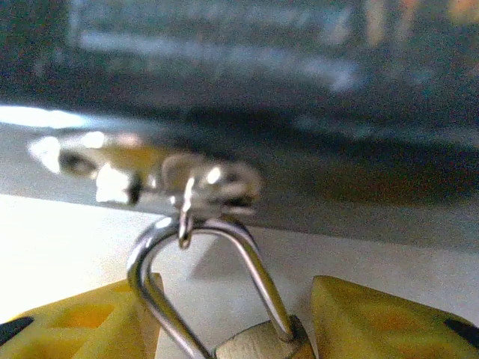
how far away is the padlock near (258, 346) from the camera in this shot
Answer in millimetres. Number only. 74
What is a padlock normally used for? It is used to fasten things shut so they can't be opened without a key or code.
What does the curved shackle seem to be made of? It seems to be made of shiny, silvery metal.
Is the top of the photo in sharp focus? No, the dark area at the top is blurry and grainy.
